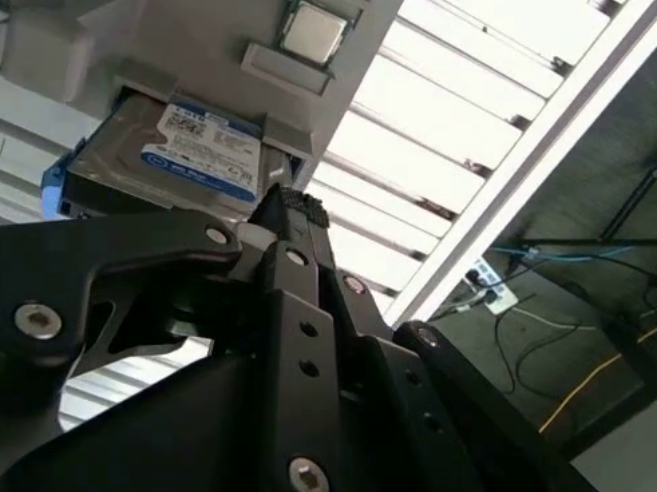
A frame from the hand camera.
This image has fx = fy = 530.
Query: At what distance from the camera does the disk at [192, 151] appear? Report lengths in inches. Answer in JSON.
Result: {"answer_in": 10.9}
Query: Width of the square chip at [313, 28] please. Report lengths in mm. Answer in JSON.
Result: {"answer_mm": 34}
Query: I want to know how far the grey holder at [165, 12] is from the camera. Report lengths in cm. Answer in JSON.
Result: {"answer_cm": 32.1}
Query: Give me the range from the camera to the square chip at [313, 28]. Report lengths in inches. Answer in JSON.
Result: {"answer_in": 12.3}
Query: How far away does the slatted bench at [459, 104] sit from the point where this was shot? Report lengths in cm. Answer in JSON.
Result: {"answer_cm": 35.0}
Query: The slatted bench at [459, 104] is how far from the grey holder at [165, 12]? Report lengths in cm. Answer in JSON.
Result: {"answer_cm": 19.8}
